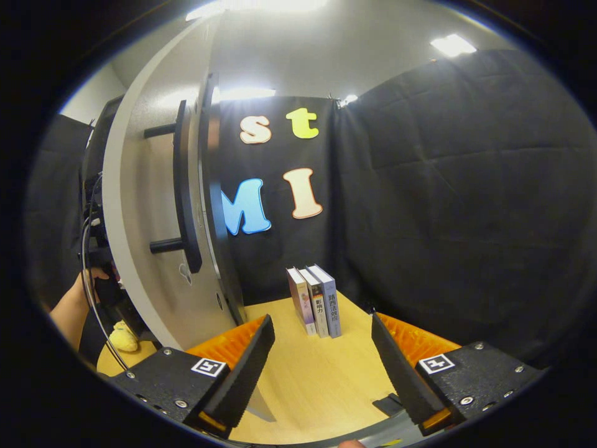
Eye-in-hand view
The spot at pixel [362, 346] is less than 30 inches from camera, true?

Yes.

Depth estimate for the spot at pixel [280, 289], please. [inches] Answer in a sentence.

The spot at pixel [280, 289] is at a depth of 38.7 inches.

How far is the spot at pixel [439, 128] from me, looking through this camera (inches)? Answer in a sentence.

In camera coordinates, the spot at pixel [439, 128] has a depth of 21.2 inches.

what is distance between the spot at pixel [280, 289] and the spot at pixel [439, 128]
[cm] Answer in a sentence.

The distance from the spot at pixel [280, 289] to the spot at pixel [439, 128] is 111.9 centimeters.

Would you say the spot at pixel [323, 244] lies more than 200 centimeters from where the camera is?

No.

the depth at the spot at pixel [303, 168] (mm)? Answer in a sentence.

The estimated depth of the spot at pixel [303, 168] from the camera is 1017 millimeters.

